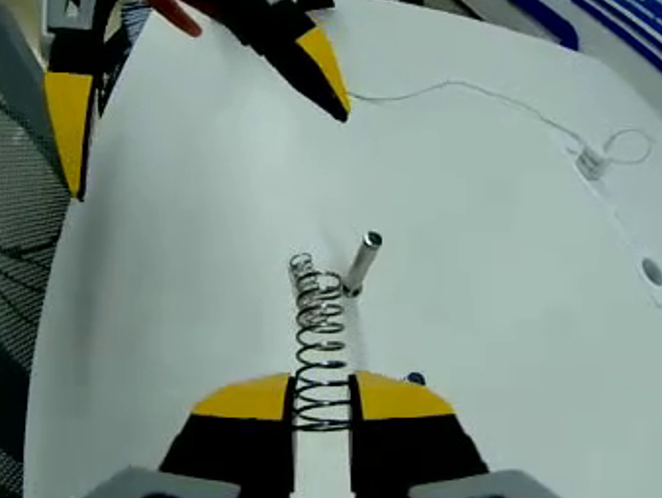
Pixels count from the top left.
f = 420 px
Could you estimate how far the spot at x=333, y=410 is from the camera, in centimetres? Reply in plain English. Answer: In this image, the depth of the spot at x=333, y=410 is roughly 23.8 cm.
Could you estimate how far the spot at x=53, y=165 is from the camera, in centimetres? Reply in plain English. Answer: The camera sees the spot at x=53, y=165 at a depth of 29.6 cm.
how far away is the spot at x=0, y=151 from the camera in this shot
Measure in centimetres. Reply in plain English. Answer: The camera sees the spot at x=0, y=151 at a depth of 23.8 cm.
Ranking the spot at x=288, y=177 and the spot at x=455, y=165 by distance from the camera, which comes out farther? Reply in plain English. Answer: Depth comparison of the spot at x=288, y=177 and the spot at x=455, y=165: the farther is the spot at x=455, y=165.
What is the distance between the camera and the spot at x=598, y=418, in centimetres? Reply in plain English. Answer: The spot at x=598, y=418 sits 26.3 cm from the camera.
